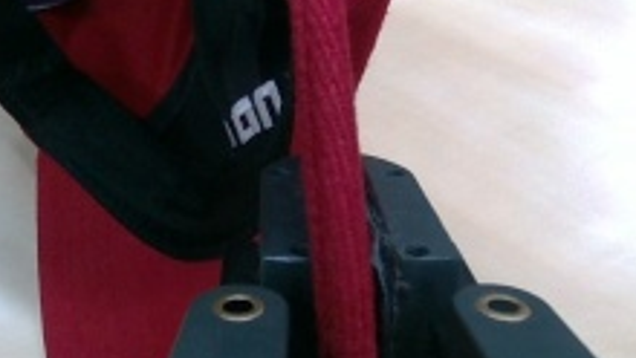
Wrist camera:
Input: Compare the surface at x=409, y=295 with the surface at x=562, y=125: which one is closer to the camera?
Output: the surface at x=409, y=295
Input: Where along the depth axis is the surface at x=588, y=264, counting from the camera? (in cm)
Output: 26.8 cm
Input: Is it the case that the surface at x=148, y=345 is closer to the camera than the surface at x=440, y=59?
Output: yes
